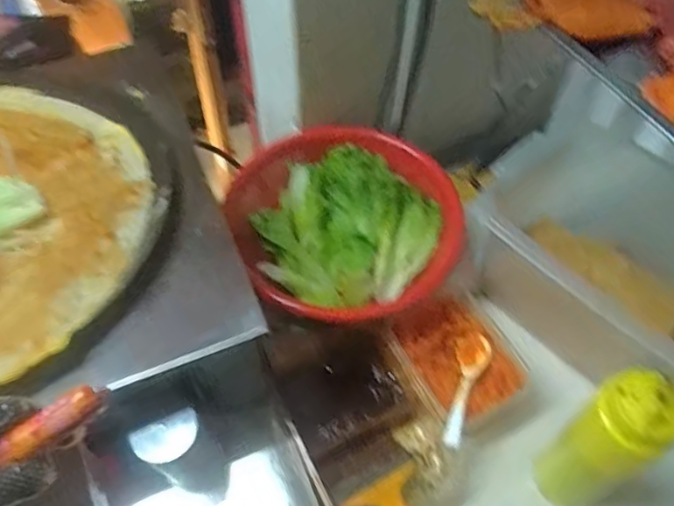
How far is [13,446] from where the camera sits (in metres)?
0.345

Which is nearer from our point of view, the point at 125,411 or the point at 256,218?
the point at 125,411

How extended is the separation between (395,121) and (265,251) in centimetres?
25.2

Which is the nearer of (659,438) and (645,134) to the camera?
(659,438)

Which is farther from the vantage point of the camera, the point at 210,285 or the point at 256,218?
the point at 256,218

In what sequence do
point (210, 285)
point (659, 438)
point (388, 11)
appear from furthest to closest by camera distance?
1. point (388, 11)
2. point (210, 285)
3. point (659, 438)

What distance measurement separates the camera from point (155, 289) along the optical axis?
0.541m

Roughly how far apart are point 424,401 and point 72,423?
40.8 cm

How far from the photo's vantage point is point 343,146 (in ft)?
2.562

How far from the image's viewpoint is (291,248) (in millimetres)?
757

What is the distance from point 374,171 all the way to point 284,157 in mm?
122

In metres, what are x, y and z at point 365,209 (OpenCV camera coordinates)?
(0.037, -0.056, 0.753)

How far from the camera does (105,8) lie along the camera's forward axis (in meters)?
1.235

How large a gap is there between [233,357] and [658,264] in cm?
52.9

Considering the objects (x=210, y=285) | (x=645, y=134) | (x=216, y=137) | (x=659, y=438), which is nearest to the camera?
(x=659, y=438)

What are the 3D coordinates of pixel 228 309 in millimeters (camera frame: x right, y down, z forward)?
(-99, 51, 531)

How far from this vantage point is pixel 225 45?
1124 millimetres

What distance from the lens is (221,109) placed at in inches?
49.17

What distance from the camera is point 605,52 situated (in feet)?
1.676

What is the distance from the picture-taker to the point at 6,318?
49.3 centimetres

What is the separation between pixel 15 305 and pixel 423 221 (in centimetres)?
46.7

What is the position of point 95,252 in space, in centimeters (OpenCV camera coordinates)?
(-22.0, 0.0, 53.4)

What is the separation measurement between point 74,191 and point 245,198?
221mm
